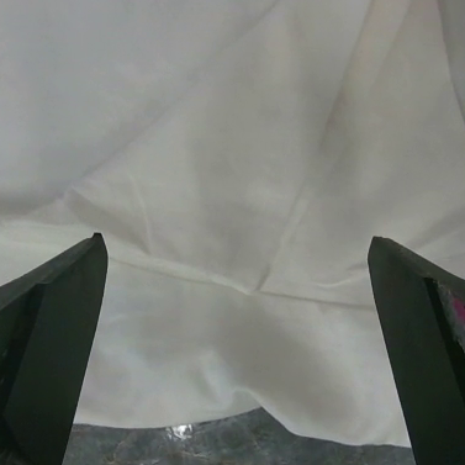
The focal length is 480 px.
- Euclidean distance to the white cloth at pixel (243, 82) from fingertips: 0.098 meters
